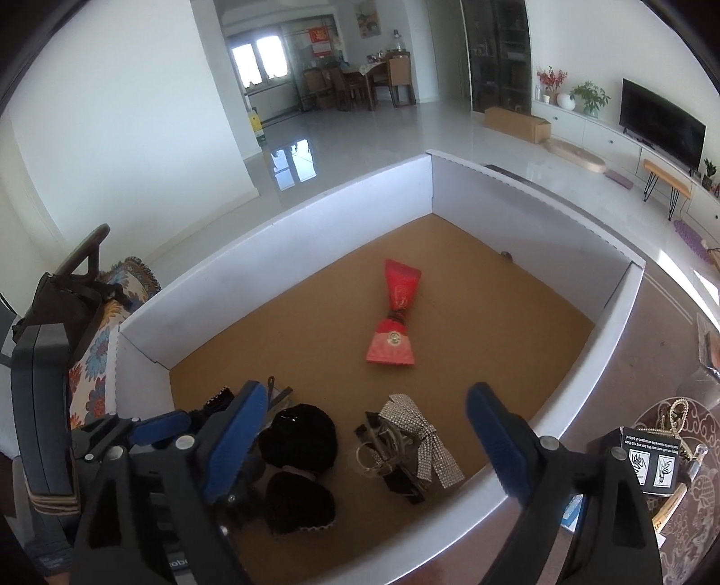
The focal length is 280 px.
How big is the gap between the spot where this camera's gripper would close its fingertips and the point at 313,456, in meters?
0.12

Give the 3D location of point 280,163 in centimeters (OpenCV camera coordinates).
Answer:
(-81.5, -141.7, 234.8)

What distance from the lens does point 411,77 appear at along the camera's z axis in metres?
3.02

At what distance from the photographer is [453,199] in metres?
0.35

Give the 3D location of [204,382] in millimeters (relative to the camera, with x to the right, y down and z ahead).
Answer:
(-189, 87, 282)

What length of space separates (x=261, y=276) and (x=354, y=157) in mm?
2184

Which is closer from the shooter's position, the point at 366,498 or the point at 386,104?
the point at 366,498

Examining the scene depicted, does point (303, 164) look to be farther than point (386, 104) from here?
No

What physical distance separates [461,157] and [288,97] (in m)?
4.16

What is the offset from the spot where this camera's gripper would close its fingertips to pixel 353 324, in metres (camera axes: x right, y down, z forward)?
(-0.012, -0.020, 0.171)

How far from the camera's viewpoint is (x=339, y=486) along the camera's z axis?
7.73 inches

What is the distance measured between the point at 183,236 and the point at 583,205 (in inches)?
108.73

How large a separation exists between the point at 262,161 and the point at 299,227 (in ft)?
9.46

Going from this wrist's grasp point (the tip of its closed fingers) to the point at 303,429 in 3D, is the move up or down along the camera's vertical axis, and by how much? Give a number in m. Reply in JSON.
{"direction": "down", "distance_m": 0.064}

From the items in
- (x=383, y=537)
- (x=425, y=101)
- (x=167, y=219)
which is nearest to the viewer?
(x=383, y=537)

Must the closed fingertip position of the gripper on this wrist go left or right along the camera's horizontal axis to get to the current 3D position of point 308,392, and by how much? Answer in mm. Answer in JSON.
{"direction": "left", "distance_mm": 56}

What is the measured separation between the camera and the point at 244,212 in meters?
1.79

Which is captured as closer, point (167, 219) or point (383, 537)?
point (383, 537)

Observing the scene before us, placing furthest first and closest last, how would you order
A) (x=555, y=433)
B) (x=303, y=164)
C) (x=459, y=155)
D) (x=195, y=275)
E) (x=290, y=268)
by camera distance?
(x=303, y=164) → (x=459, y=155) → (x=290, y=268) → (x=195, y=275) → (x=555, y=433)

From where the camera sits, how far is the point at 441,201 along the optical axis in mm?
369

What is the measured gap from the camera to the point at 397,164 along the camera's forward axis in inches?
12.65

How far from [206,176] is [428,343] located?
194.0cm

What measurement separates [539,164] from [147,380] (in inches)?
97.56

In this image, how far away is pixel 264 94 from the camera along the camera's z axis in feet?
12.11

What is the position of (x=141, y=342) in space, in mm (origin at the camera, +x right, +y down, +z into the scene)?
(-272, 41, 256)

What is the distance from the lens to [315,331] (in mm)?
302

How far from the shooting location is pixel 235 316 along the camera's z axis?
1.065 ft
